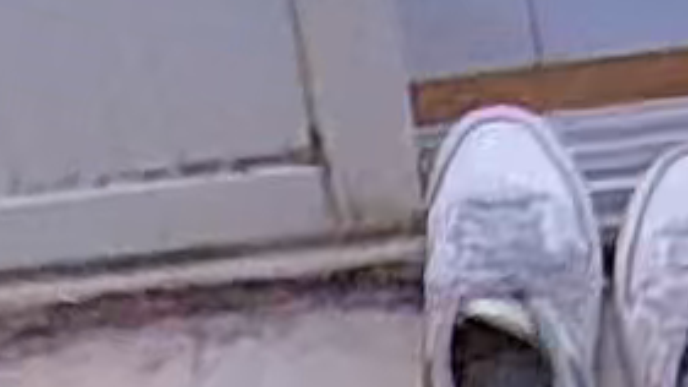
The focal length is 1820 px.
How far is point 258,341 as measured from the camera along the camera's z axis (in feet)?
3.396

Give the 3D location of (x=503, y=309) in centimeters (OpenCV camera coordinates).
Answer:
(7.8, 5.7, 88.5)

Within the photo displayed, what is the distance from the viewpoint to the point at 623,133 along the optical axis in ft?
3.411

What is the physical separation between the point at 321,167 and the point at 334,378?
11.9 centimetres

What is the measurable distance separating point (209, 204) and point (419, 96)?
34.0cm

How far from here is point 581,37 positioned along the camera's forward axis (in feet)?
6.219

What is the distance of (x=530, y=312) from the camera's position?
89.0 cm

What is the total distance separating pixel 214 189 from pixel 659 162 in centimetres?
24.8

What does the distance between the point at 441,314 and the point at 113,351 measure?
0.770 ft

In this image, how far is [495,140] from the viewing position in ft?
3.235

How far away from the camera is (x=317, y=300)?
1.039 m

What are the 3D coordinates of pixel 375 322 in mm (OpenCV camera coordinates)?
(18, 73, 1038)

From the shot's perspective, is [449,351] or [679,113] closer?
[449,351]

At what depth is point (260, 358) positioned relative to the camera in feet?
3.383

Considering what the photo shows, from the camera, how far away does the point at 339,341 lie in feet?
3.404

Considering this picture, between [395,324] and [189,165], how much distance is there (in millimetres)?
152

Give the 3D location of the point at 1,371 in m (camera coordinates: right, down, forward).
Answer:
(-0.192, 0.100, 1.037)

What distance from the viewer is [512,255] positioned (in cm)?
91.9

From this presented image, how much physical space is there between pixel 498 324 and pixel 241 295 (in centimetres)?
20.0
